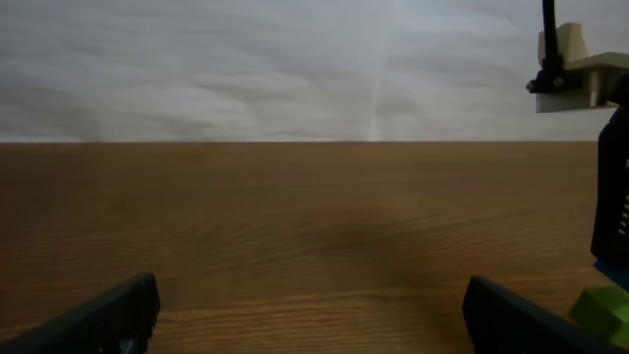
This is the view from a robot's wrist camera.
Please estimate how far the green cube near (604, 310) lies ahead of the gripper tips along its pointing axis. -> It's 97 millimetres.
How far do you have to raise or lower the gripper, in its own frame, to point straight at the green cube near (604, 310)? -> It's 105 millimetres down.
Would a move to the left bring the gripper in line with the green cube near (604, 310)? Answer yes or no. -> No
